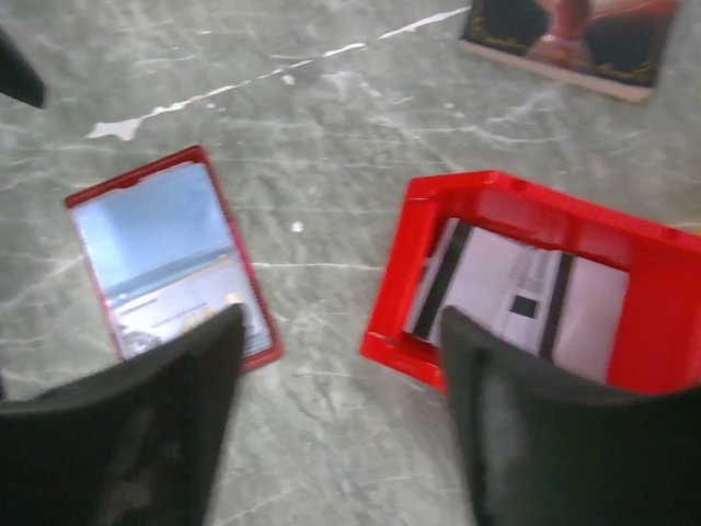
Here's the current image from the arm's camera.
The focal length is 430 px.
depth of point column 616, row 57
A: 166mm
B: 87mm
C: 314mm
C
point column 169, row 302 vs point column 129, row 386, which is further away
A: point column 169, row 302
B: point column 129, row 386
A
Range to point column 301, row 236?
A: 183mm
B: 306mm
B
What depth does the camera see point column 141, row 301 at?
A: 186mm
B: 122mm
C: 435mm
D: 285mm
D
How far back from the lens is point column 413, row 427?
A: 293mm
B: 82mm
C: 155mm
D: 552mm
A
